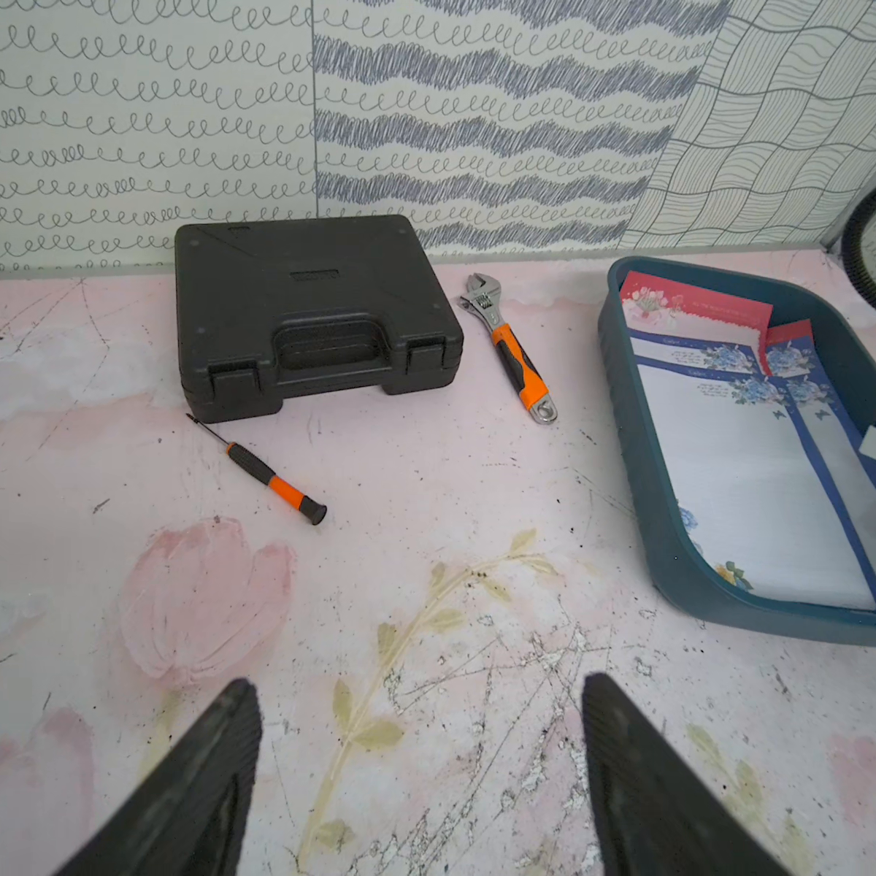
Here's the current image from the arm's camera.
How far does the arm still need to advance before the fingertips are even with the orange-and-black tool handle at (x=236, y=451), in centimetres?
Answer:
Along the gripper's pointing direction, the orange-and-black tool handle at (x=236, y=451) lies ahead of the fingertips by 27.0 centimetres.
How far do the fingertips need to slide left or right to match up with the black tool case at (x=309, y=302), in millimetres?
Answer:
Taken left-right from the claw, the black tool case at (x=309, y=302) is located 92 millimetres left.
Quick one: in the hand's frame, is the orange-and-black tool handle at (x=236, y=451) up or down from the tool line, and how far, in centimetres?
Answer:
The TCP, moving up or down in the gripper's frame to center on the orange-and-black tool handle at (x=236, y=451), needs to go 10.1 centimetres down.
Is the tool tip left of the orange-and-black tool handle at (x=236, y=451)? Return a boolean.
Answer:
False
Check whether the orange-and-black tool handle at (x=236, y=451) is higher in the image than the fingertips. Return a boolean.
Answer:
True.
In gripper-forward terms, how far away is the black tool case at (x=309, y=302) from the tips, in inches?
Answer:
The remaining forward travel before the fingers are even with the black tool case at (x=309, y=302) is 13.8 inches.
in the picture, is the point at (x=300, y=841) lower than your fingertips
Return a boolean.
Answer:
True.
